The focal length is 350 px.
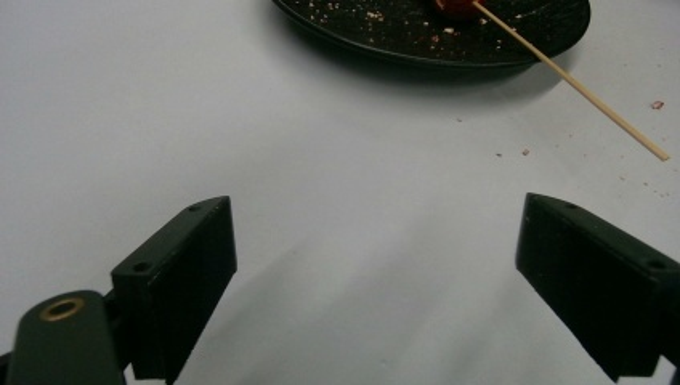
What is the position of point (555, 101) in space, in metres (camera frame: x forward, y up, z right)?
(0.190, 0.050, 0.120)

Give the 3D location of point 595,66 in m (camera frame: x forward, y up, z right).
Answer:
(0.214, 0.078, 0.160)

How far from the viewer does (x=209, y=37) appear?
0.665 feet

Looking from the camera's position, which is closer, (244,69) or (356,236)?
(356,236)

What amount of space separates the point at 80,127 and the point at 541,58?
22.0cm

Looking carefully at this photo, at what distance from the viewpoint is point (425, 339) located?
11.3cm

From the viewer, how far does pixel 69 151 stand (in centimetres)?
14.7

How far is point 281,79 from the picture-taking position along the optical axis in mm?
185

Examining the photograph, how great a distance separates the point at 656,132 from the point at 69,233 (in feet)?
0.90

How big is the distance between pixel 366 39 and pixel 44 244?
16.3 cm

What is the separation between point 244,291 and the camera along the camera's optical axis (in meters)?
0.12

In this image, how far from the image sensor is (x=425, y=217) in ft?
0.46

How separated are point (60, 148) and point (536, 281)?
0.18 meters

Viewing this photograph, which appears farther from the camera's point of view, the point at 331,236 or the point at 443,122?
the point at 443,122

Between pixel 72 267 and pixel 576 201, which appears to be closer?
pixel 72 267

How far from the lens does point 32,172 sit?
13.9 centimetres

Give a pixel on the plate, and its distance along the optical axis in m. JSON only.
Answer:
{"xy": [385, 40], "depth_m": 0.185}

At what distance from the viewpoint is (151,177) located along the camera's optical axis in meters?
0.14
